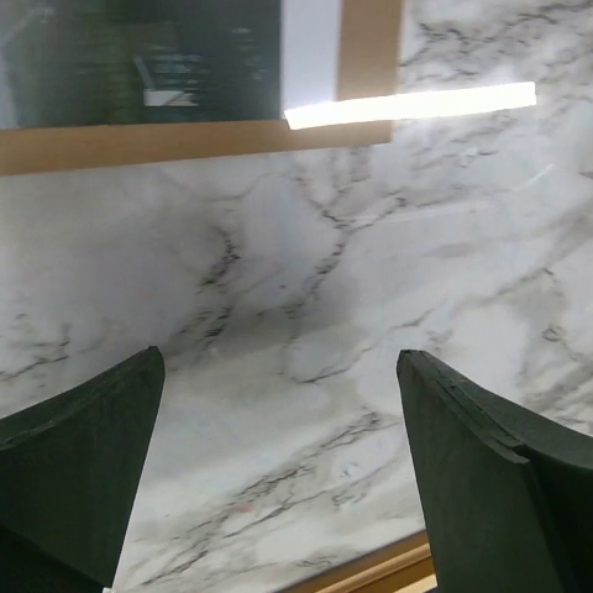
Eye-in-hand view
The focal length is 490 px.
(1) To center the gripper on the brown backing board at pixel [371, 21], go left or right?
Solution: Right, no doubt.
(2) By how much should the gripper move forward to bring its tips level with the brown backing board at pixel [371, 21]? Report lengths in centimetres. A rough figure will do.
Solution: 5 cm more.
